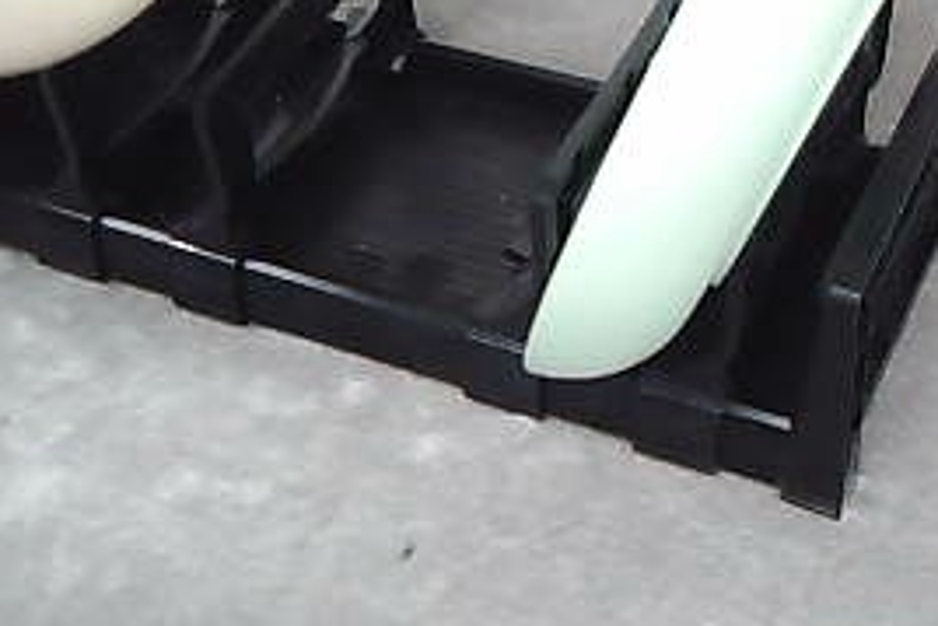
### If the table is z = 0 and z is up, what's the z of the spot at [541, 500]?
The spot at [541, 500] is 0 mm above the table.

